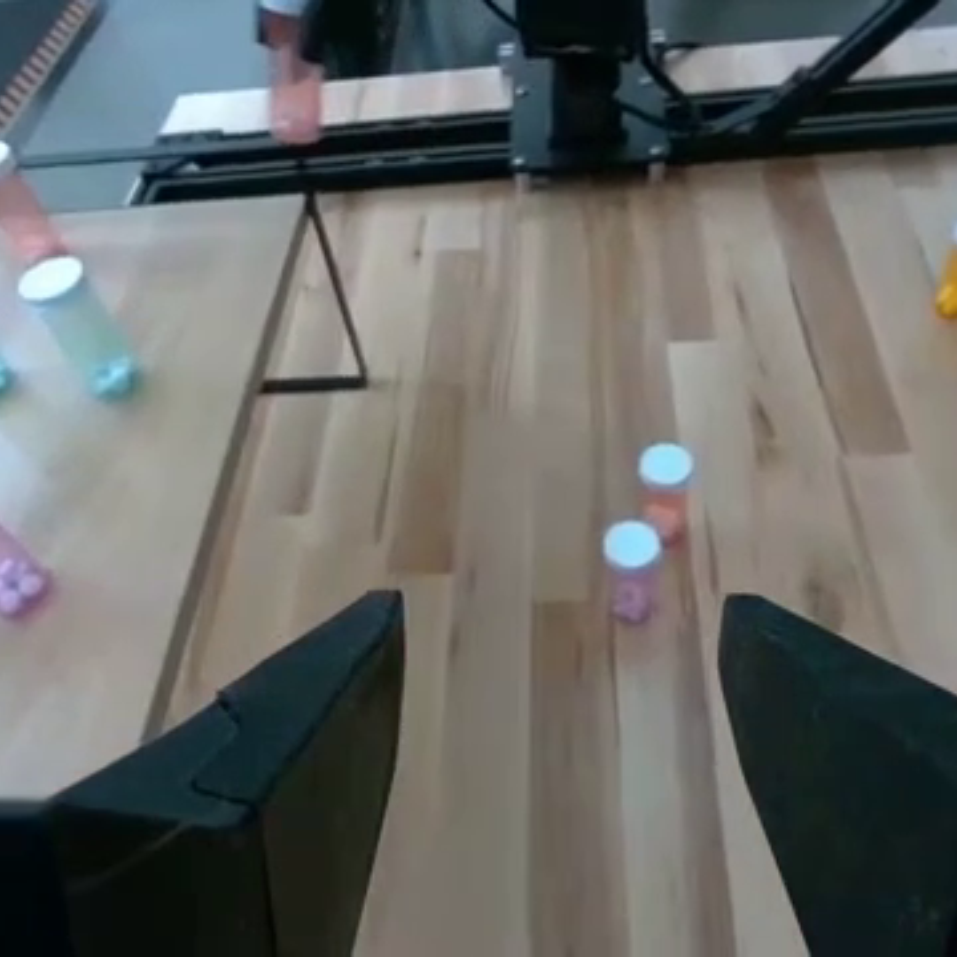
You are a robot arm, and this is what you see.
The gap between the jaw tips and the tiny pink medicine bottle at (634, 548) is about 0.303 meters.
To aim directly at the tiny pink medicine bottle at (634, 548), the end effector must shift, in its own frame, down.
